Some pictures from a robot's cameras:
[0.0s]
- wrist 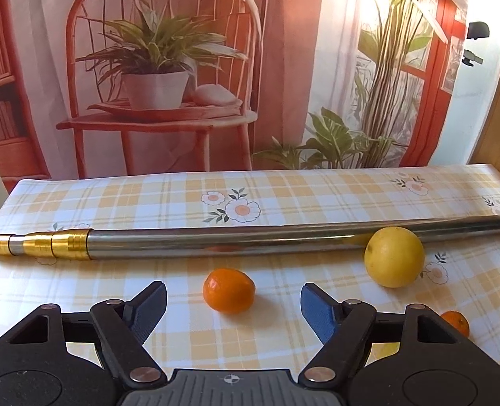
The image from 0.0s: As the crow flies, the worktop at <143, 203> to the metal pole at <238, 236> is 0.13 m.
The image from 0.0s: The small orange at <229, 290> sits 0.21 m from the camera.
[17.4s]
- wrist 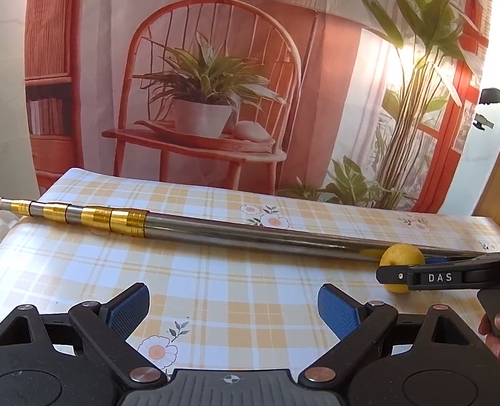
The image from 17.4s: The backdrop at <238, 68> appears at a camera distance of 0.61 m.
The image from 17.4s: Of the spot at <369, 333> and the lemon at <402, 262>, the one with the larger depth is the lemon at <402, 262>.
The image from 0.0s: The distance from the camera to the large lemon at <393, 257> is 0.23 m.
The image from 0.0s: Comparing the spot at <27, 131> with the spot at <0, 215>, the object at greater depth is the spot at <27, 131>.
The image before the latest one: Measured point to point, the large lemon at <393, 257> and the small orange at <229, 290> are 0.14 m apart.
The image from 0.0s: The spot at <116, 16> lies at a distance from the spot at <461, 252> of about 0.68 m.
